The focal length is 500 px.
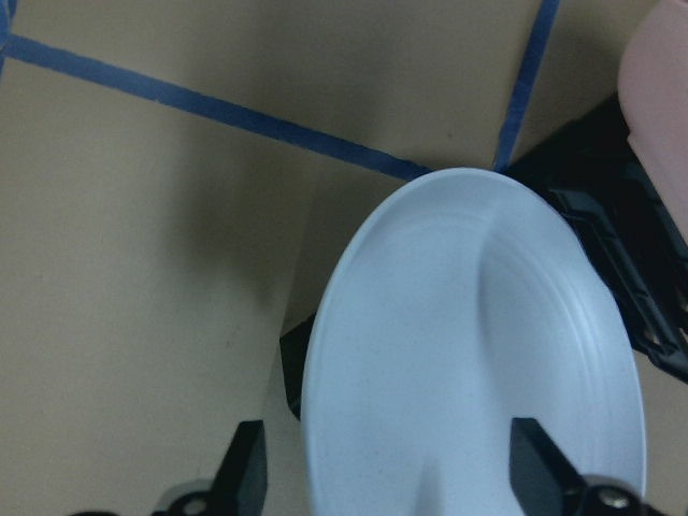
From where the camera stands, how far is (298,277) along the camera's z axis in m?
0.249

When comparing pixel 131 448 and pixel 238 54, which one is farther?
pixel 131 448

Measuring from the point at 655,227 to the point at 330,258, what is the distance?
14.0 centimetres

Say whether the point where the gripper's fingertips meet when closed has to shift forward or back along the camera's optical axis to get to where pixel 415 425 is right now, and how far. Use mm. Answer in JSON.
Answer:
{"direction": "forward", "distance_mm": 55}

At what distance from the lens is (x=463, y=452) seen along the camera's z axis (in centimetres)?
22.8

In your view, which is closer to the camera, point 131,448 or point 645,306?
point 645,306

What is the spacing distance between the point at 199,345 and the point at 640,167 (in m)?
0.205

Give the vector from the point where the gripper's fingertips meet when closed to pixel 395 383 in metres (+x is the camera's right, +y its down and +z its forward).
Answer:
(0.008, -0.006, 0.048)

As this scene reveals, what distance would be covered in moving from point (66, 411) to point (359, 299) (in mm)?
159

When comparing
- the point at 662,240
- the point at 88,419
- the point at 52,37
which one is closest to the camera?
the point at 662,240

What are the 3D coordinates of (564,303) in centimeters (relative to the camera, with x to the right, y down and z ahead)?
(10.5, 2.1, 24.0)

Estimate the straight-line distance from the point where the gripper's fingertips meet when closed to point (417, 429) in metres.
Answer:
0.060

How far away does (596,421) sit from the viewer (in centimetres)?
24.9

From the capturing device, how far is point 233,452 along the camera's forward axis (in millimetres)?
131

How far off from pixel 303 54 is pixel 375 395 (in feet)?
0.517

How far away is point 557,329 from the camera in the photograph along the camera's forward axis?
24.5 centimetres

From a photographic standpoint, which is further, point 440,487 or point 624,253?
point 440,487

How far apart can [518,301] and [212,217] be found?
0.495 feet

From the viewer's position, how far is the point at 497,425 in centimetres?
23.7

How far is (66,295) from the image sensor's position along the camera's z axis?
0.231 metres

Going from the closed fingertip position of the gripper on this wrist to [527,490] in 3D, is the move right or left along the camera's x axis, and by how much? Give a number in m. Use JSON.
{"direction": "right", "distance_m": 0.037}

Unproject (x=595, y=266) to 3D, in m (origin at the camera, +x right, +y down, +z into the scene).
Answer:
(0.112, 0.003, 0.225)

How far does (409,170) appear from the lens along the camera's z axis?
251 mm

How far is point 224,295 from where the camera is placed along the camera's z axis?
0.244 metres

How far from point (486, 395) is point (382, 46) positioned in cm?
17.3

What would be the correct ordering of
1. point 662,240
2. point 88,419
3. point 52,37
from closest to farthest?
point 662,240
point 52,37
point 88,419

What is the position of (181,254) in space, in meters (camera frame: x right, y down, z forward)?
(-0.079, -0.003, 0.238)
